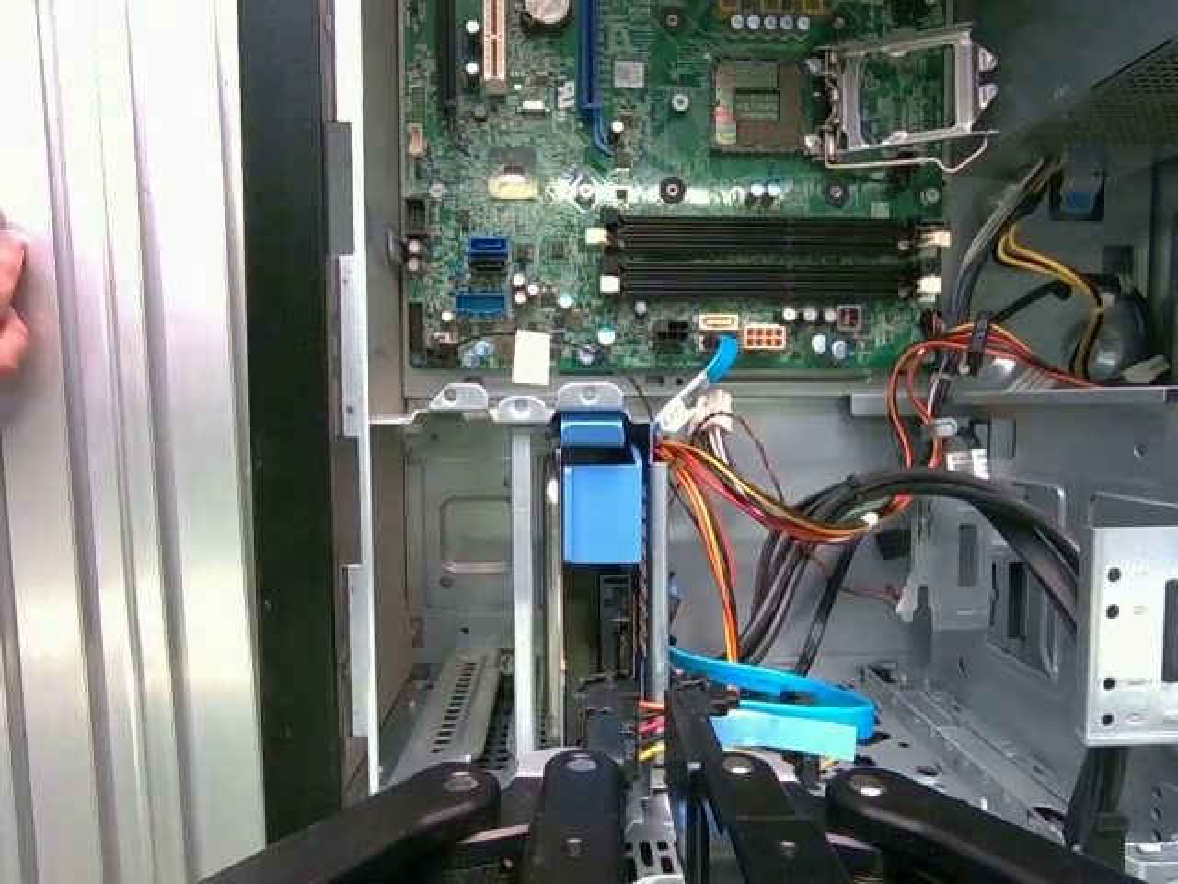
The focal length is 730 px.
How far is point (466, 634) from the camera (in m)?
0.349
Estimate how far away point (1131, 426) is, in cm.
22.4
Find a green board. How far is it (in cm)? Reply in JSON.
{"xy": [538, 155], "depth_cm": 32.5}
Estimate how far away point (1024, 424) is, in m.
0.277
